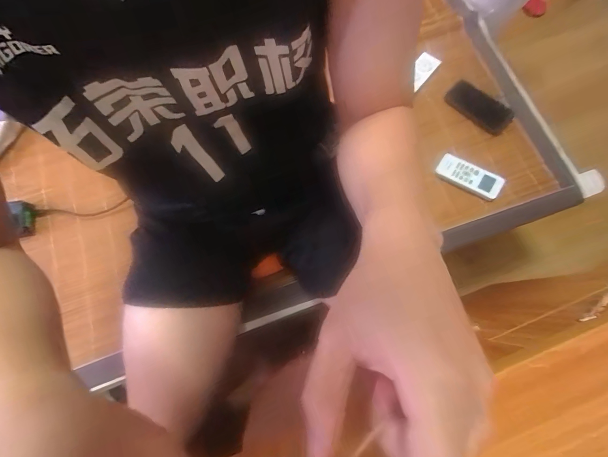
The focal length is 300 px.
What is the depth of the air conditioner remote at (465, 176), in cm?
63.6
